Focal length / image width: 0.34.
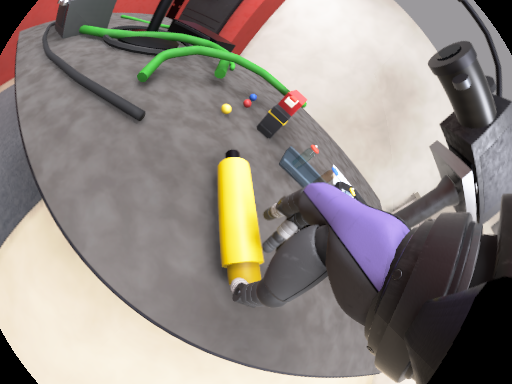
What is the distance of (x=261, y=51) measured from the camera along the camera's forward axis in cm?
208.2

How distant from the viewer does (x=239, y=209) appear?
0.692 ft

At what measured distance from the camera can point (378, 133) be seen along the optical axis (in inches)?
85.39

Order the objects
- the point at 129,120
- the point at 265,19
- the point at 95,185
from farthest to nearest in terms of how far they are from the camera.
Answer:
the point at 265,19
the point at 129,120
the point at 95,185

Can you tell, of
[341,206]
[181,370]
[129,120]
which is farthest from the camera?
[181,370]

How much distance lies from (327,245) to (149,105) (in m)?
0.362

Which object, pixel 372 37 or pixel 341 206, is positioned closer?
pixel 341 206

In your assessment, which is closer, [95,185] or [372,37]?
[95,185]

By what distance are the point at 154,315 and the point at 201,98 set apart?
0.437 meters

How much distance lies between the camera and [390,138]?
6.943 ft

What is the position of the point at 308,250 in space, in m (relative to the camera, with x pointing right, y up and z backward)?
(0.024, -0.027, -0.075)

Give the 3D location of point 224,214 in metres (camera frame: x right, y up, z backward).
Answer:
(-0.039, -0.028, -0.212)

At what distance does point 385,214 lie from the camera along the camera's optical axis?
60mm

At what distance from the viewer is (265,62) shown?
2.180 m

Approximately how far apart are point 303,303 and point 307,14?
305.4 centimetres

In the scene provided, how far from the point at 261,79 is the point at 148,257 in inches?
36.29

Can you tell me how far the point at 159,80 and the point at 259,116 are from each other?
0.308 meters

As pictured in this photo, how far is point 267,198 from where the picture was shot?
0.329m

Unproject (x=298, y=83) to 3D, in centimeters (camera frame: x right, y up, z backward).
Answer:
(63.9, 163.1, -222.8)

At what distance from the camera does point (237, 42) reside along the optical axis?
1.825 meters

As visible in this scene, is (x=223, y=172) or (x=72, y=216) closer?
(x=72, y=216)

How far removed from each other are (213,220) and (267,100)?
22.67 inches

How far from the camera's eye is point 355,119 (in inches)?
87.17
